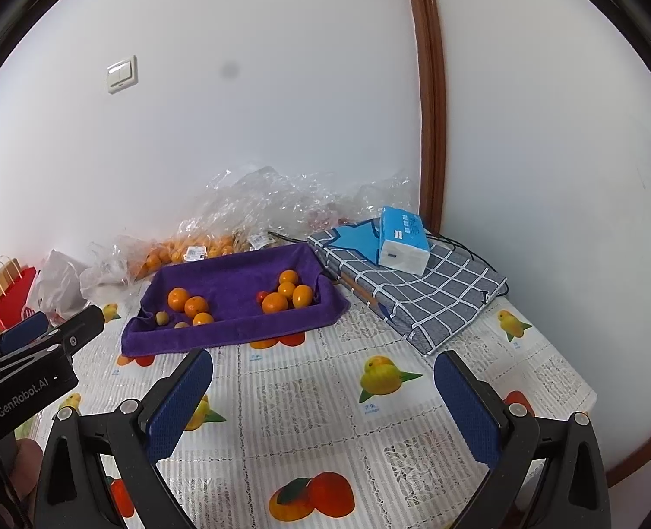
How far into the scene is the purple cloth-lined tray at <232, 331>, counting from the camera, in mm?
That's 353 mm.
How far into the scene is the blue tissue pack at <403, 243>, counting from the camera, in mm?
That's 441 mm.
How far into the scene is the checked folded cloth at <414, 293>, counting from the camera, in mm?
That's 408 mm.
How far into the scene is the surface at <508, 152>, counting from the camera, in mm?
That's 431 mm.
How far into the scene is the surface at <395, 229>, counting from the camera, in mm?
That's 473 mm.
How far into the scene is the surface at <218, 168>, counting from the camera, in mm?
That's 587 mm.
